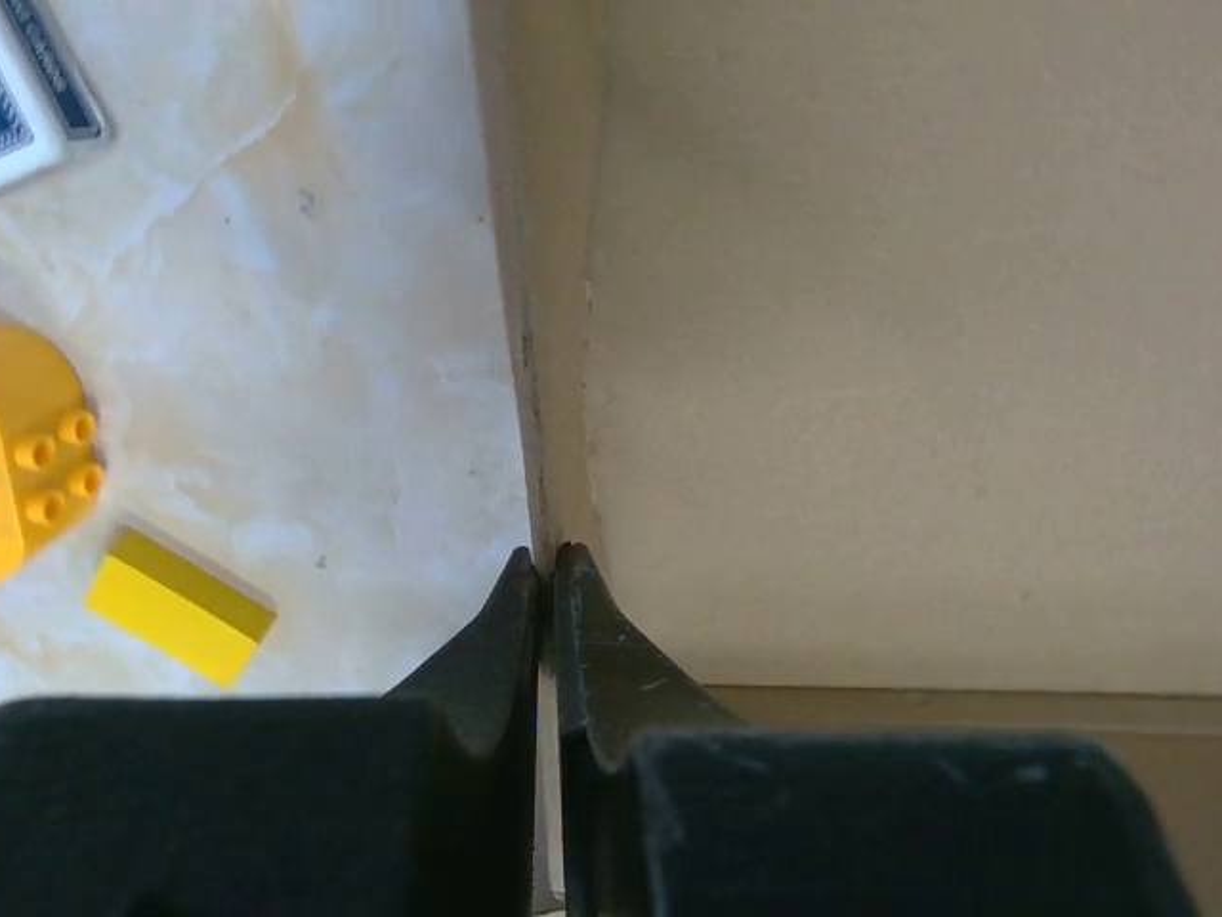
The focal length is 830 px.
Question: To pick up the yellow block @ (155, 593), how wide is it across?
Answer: about 2.7 cm

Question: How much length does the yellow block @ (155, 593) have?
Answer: about 5.0 cm

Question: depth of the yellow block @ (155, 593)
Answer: about 23.7 cm

